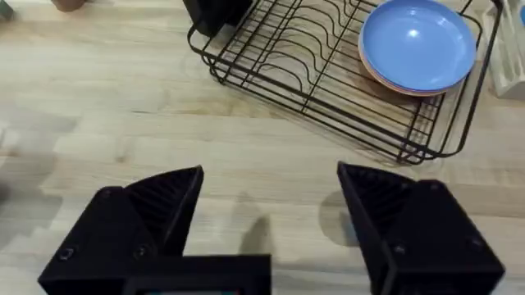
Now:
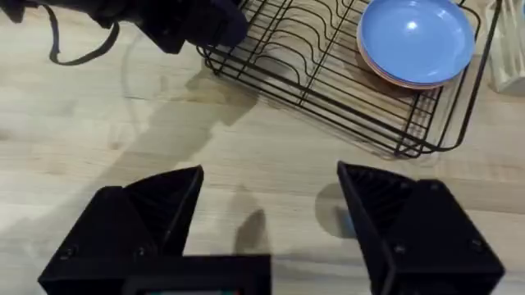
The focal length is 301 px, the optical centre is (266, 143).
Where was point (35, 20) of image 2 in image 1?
[43, 39]
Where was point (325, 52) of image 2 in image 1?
[327, 60]
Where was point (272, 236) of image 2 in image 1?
[276, 245]
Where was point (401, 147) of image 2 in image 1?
[403, 154]
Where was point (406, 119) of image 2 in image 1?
[408, 126]
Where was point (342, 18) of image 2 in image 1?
[344, 27]
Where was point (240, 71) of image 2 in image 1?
[244, 79]
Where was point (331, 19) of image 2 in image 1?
[334, 28]
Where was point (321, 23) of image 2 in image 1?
[323, 32]
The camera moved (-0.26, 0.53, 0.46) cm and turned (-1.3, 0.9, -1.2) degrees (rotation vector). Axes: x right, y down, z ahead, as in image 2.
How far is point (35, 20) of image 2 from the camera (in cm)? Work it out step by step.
Same point in image 1: (43, 39)
Lens distortion: small
Without the rotation = (43, 39) rotated by (1.3, -0.9, 1.2) degrees = (36, 25)
Parallax in y = 25 - 20 = 5 px, too small to triangulate
Depth: about 54.1 cm
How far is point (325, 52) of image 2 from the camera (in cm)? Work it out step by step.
Same point in image 1: (327, 60)
Lens distortion: small
Without the rotation = (327, 60) rotated by (1.3, -0.9, 1.2) degrees = (324, 54)
Parallax in y = 54 - 52 = 2 px, too small to triangulate
Depth: about 51.3 cm
